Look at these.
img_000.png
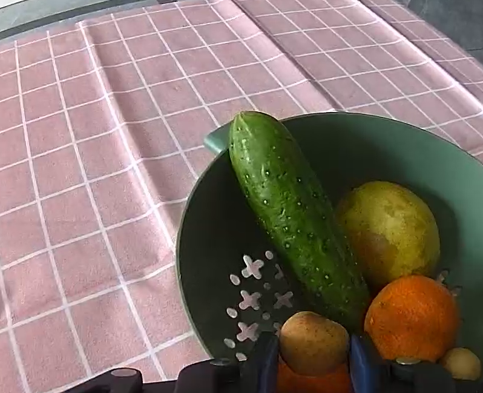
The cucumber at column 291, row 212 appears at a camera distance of 0.211 metres.
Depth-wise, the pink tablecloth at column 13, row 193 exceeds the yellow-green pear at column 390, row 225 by 0.070 metres.
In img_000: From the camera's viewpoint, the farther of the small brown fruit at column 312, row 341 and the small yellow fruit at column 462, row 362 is the small yellow fruit.
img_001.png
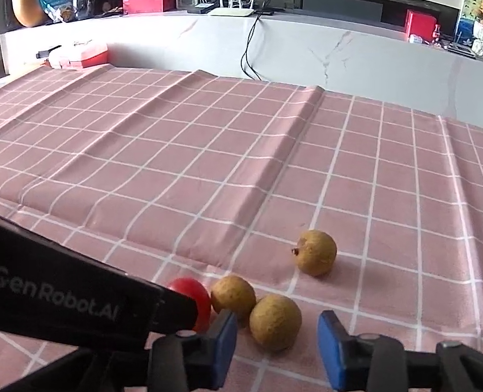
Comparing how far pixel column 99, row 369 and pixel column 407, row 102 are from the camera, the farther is pixel column 407, row 102.
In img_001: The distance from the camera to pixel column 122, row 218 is 0.255 metres.
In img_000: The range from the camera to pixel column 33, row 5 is 1.348 metres.
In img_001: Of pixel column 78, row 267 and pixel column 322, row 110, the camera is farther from pixel column 322, row 110.
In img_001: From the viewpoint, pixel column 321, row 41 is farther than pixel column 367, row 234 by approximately 1.217 metres.
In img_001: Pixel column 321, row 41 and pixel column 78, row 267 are 1.584 metres apart.
